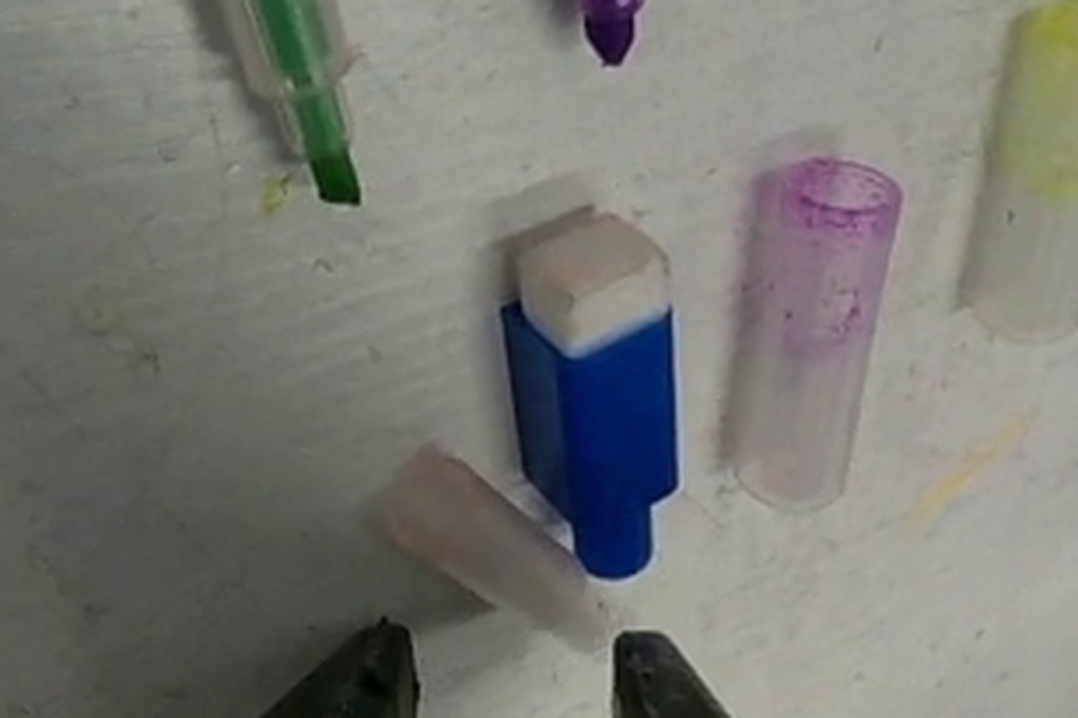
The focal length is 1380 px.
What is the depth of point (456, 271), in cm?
12.7
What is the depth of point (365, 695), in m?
0.122
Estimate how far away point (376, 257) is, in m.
0.121
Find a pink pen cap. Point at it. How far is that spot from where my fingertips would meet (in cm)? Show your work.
Where the fingertips would meet: at (505, 659), depth ≈ 14.9 cm
Pink pen cap: at (827, 211), depth ≈ 14.1 cm
Ahead = object depth − fingertip depth = 14.1 − 14.9 = -0.8 cm
Right of the fingertips ≈ 3.3 cm
Down from the fingertips ≈ -4.7 cm
Distance = √(ahead² + right² + down²) = √((-0.8)² + 3.3² + (-4.7)²) = 5.8 cm
